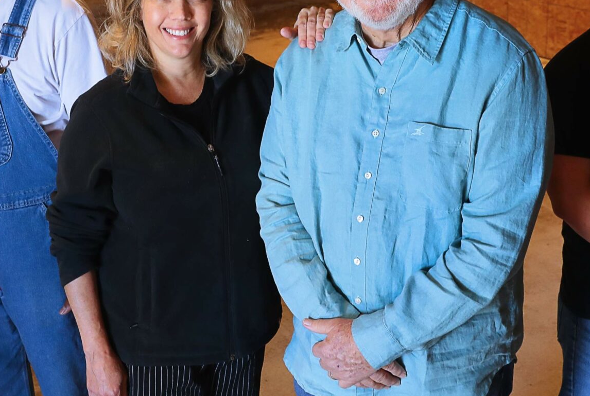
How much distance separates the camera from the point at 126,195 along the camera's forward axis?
6.29 feet

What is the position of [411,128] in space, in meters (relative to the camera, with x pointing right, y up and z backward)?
(0.21, 0.12, -1.63)

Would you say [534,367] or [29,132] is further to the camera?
[534,367]

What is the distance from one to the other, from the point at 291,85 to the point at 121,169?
16.1 inches

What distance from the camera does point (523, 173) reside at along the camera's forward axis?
161cm

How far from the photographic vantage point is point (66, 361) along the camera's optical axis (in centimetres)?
236

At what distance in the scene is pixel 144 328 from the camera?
199 centimetres

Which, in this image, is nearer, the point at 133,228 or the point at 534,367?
the point at 133,228

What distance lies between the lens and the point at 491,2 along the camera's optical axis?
7045 mm

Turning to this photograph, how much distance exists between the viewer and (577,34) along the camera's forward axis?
6668 mm

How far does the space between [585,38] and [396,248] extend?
0.73m

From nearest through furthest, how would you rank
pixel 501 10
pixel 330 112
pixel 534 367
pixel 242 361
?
pixel 330 112, pixel 242 361, pixel 534 367, pixel 501 10

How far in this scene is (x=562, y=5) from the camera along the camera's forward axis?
6487 millimetres

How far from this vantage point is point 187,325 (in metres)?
1.99

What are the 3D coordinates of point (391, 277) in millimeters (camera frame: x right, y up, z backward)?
(176, -144, -1700)

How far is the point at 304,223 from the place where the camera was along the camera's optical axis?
70.2 inches

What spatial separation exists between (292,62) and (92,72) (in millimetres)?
644

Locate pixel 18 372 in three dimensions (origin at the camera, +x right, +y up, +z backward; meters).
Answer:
(-0.74, -0.47, -2.50)

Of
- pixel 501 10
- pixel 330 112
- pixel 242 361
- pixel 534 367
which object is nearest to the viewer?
pixel 330 112

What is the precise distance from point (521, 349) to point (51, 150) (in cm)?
206

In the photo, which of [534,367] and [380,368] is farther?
[534,367]

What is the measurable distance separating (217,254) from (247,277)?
9cm

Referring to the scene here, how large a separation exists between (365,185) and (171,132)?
460 mm
